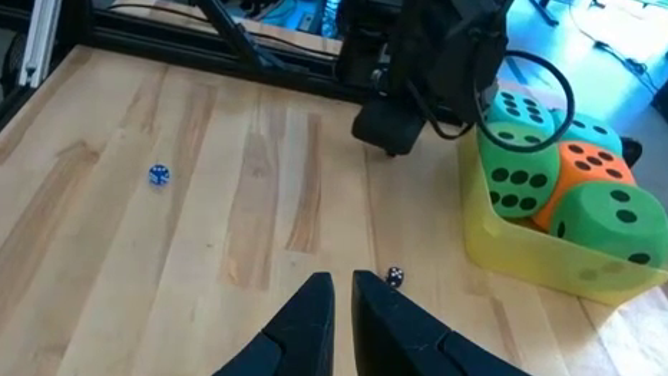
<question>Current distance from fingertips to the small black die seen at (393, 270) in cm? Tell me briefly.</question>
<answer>My estimate: 32.6 centimetres.</answer>
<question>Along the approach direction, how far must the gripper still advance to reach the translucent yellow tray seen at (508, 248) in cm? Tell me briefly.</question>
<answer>Close to 31.8 centimetres.</answer>
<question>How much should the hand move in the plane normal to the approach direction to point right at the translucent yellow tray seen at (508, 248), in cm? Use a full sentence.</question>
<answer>Move the gripper 18.4 centimetres to the right and 13.1 centimetres down.</answer>
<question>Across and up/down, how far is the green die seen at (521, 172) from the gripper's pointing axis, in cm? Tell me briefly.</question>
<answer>Move 20.6 centimetres to the right and 6.7 centimetres down.</answer>
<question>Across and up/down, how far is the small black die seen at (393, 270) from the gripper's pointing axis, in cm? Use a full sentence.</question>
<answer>The gripper should go 6.8 centimetres to the right and 13.8 centimetres down.</answer>
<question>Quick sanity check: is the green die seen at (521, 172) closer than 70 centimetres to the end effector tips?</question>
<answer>Yes.</answer>
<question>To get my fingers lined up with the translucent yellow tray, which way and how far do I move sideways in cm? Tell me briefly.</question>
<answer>About 18.4 centimetres to the right.</answer>
